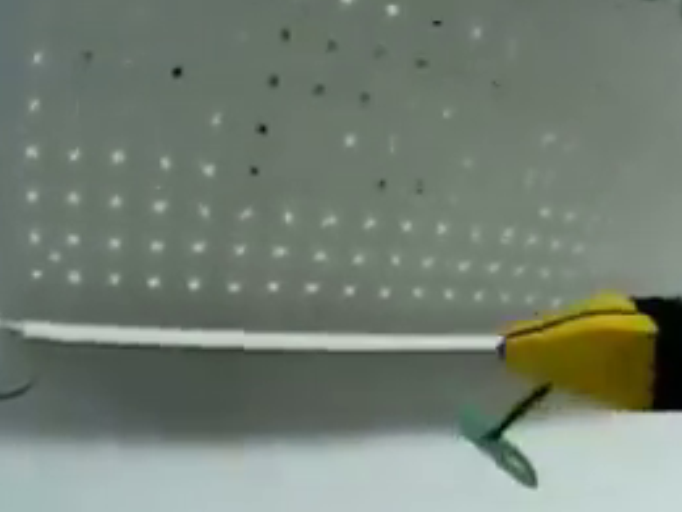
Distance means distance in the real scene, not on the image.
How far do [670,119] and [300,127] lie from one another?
26.8cm

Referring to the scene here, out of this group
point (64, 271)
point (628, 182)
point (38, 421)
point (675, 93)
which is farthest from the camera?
point (628, 182)

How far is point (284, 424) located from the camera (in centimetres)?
32.9

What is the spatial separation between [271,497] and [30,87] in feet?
0.821

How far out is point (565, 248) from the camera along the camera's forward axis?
400 millimetres

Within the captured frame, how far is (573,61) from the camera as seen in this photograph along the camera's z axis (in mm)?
310

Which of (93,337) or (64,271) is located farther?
(93,337)

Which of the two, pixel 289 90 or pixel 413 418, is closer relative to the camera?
pixel 289 90

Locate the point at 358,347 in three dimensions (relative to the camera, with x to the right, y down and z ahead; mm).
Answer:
(12, 67, 404)

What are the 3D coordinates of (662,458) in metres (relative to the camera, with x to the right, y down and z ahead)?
(0.245, 0.159, 0.362)

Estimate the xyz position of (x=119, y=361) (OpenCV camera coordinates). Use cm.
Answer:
(-14.6, 6.4, 33.8)

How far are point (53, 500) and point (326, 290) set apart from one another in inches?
8.51

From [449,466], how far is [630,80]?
0.282m

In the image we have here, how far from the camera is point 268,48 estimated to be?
0.893ft

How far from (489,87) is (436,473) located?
23.5cm

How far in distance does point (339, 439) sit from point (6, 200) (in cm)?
24.5

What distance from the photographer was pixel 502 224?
372 mm

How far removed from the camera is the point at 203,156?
0.297m

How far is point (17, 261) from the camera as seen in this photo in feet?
0.986

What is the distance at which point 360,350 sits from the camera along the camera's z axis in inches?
15.84

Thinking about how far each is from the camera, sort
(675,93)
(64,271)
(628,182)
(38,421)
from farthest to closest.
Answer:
(628,182)
(675,93)
(64,271)
(38,421)

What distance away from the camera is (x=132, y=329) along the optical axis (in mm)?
351
